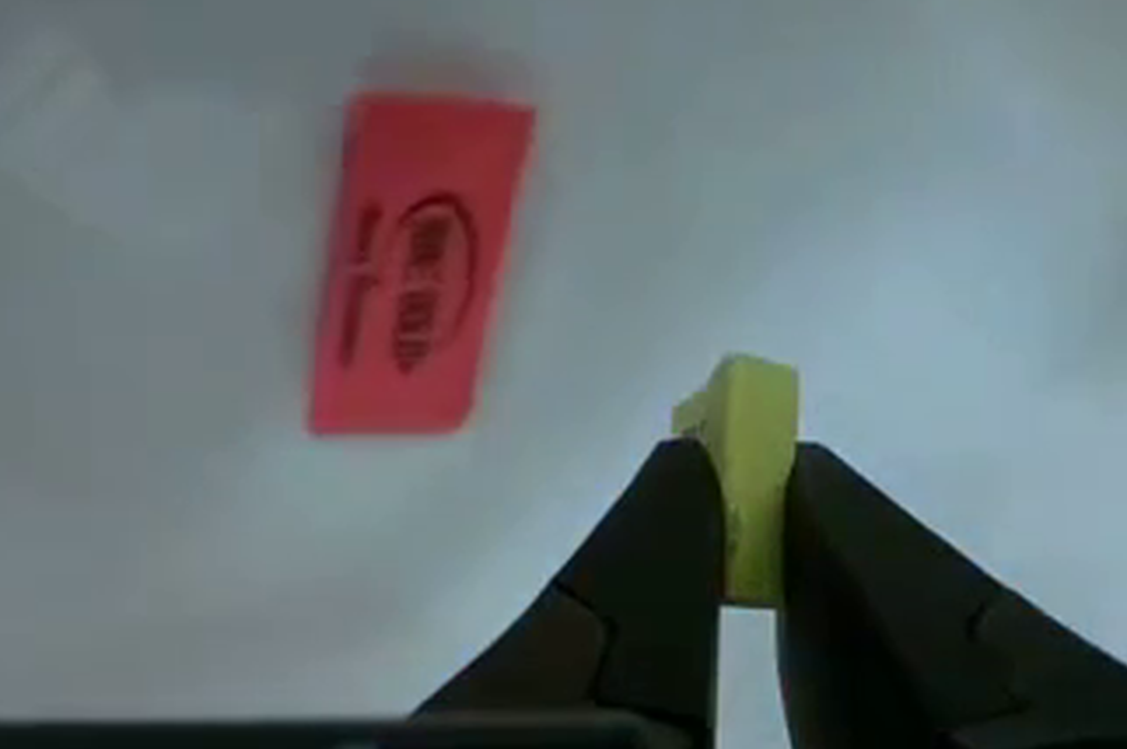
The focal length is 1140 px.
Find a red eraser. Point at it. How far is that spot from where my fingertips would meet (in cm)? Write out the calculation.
Where the fingertips would meet: pixel (763, 502), depth: about 11.0 cm
Red eraser: pixel (418, 264), depth: about 14.3 cm
Ahead = object depth - fingertip depth = 14.3 - 11.0 = 3.3 cm
Right of the fingertips: about -4.0 cm
Down from the fingertips: about -2.4 cm
Straight-line distance = sqrt(ahead^2 + right^2 + down^2) = sqrt(3.3^2 + (-4.0)^2 + (-2.4)^2) = 5.7 cm
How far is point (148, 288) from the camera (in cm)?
13.4
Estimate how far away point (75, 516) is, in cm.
14.6
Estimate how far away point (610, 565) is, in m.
0.077
